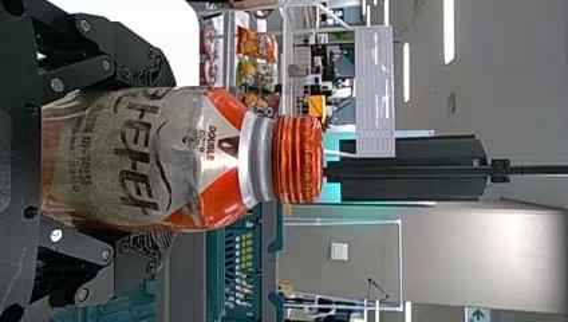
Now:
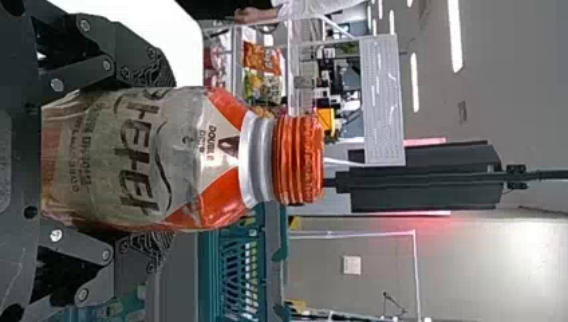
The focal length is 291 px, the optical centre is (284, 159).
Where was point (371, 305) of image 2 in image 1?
[356, 288]
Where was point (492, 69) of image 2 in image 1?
[482, 62]
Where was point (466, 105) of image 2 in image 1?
[456, 97]
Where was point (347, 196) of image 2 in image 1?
[338, 185]
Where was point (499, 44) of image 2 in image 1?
[490, 38]
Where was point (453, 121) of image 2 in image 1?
[443, 113]
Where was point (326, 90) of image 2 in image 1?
[317, 76]
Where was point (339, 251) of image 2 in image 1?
[328, 238]
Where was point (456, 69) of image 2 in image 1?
[447, 60]
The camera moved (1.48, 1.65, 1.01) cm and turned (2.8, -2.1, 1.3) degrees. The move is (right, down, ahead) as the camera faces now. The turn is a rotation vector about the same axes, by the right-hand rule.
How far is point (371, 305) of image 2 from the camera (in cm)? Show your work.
Match in image 1: (356, 288)
Lens distortion: small
Without the rotation = (356, 288) rotated by (-2.8, 2.1, -1.3) degrees = (372, 305)
Disparity in x = 372 - 371 = 1 px, too small to triangulate
Depth ≈ 209.3 cm
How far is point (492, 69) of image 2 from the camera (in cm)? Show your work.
Match in image 1: (482, 62)
Lens distortion: small
Without the rotation = (482, 62) rotated by (-2.8, 2.1, -1.3) degrees = (493, 71)
Disparity in y = 71 - 69 = 2 px, too small to triangulate
Depth ≈ 308.5 cm
